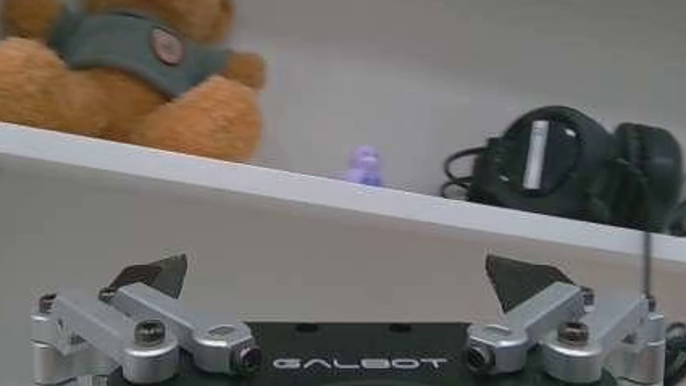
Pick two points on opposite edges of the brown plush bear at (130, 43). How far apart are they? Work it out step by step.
Physical size ≈ 22.0 cm
Endpoints: (3, 21), (264, 66)
Apparent size = √((264 − 3)² + (66 − 21)²) = 265 px
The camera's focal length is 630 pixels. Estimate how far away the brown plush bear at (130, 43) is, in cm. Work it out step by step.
Distance = focal length × physical size ÷ apparent size = 630 × 22.0 ÷ 265 = 52.3 cm
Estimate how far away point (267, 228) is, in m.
0.641
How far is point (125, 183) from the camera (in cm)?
48.8
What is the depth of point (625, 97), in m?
0.771
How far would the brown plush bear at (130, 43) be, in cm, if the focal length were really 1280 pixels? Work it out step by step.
Distance = focal length × physical size ÷ apparent size = 1280 × 22.0 ÷ 265 = 106.3 cm
